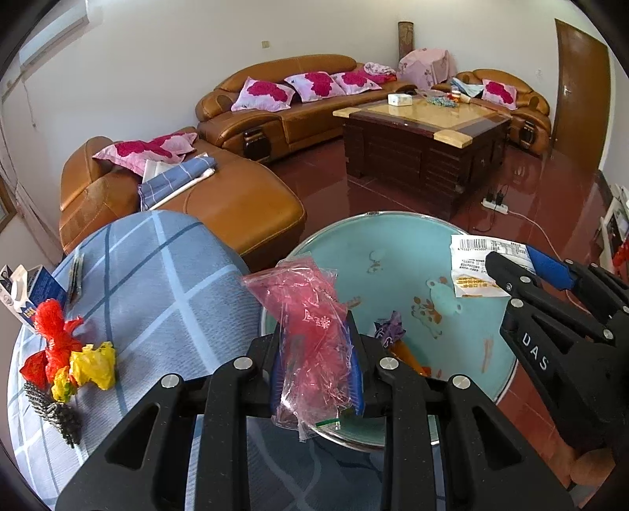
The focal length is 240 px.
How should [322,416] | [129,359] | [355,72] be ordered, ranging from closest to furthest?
[322,416], [129,359], [355,72]

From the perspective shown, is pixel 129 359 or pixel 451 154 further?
pixel 451 154

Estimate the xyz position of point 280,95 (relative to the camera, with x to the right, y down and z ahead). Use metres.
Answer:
(-0.295, -1.395, 1.722)

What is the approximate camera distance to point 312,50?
214.0cm

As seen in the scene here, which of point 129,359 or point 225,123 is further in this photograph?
point 225,123

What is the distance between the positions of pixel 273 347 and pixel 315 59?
2.95 meters

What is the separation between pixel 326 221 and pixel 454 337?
1015 millimetres

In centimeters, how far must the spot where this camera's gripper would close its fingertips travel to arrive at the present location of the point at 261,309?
7.4

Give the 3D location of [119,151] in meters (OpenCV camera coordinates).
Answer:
(-1.039, -0.567, 0.881)

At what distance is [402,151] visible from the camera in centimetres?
106.0

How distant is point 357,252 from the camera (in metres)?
0.27

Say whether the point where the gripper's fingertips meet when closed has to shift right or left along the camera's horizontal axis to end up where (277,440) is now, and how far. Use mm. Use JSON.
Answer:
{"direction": "left", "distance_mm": 24}

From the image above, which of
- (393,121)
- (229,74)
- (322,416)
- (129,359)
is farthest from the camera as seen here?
(229,74)

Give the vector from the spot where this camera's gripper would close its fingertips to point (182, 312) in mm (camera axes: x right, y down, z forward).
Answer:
(-109, 10, 45)

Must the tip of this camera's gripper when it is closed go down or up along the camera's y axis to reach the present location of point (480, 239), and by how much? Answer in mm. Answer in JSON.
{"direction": "up", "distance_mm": 49}

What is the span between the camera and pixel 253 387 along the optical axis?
0.07m

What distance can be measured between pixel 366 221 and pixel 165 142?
1.66 metres

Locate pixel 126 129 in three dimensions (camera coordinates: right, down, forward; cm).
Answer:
(-177.7, -121.6, 151.6)

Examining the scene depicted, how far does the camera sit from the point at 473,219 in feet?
3.48

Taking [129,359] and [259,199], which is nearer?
[129,359]

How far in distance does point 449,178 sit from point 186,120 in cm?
233.1

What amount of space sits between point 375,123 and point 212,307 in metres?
1.21

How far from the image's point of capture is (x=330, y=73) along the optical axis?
208.4 cm

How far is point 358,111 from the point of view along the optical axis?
1.18 metres

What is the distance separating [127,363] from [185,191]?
2.808 feet

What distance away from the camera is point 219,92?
170.9 cm

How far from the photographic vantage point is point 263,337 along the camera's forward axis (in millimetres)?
95
